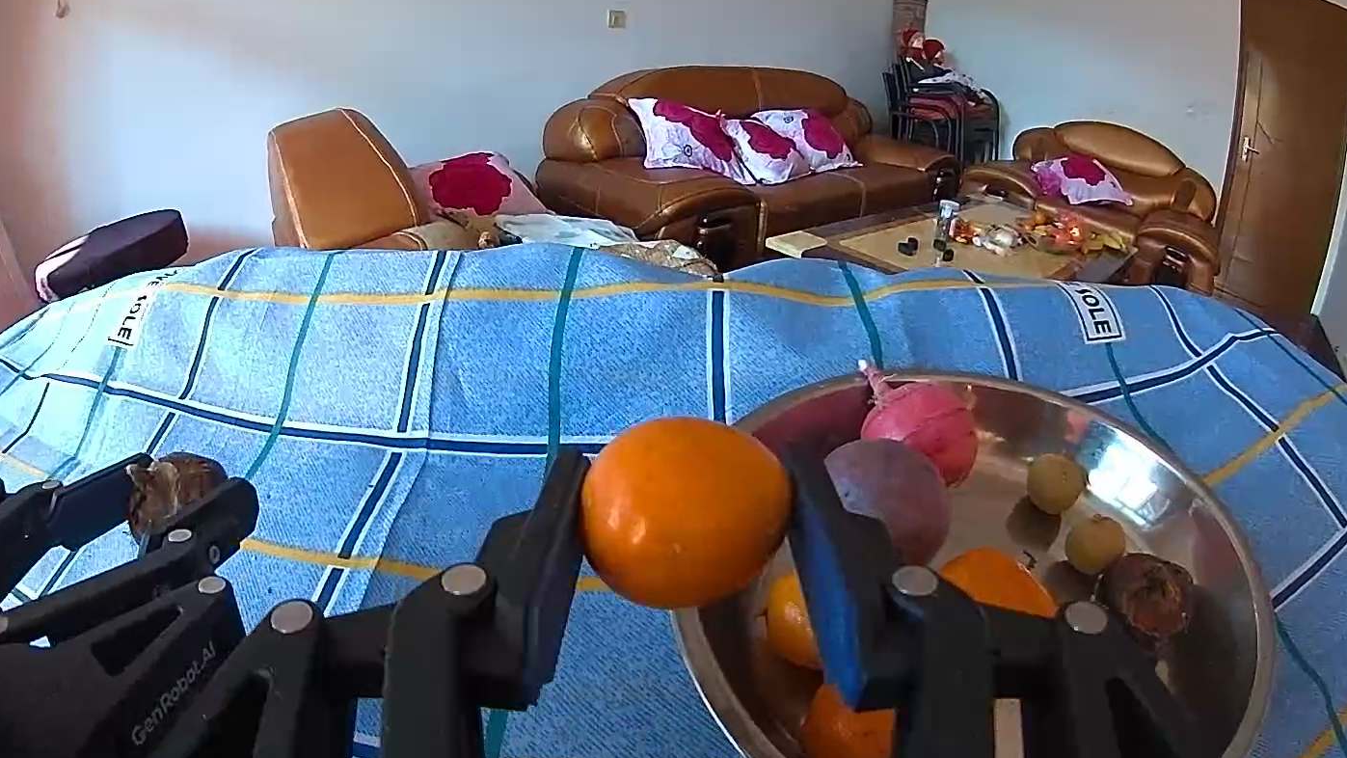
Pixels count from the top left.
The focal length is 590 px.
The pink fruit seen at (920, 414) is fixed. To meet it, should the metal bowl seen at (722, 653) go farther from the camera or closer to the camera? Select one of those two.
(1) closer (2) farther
(2) farther
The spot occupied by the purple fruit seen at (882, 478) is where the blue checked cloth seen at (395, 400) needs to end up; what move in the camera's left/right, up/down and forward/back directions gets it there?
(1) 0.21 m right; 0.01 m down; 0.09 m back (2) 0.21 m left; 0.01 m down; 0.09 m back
(1) 0.21 m right; 0.01 m down; 0.09 m back
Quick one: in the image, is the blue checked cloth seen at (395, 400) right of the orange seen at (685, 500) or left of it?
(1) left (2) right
(1) left
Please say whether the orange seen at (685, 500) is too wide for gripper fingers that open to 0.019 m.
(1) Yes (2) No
(1) Yes
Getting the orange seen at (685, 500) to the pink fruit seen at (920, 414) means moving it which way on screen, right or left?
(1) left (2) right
(2) right
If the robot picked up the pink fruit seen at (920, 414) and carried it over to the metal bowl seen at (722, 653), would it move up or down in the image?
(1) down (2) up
(1) down
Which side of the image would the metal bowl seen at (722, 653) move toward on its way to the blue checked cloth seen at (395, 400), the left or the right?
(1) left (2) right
(1) left
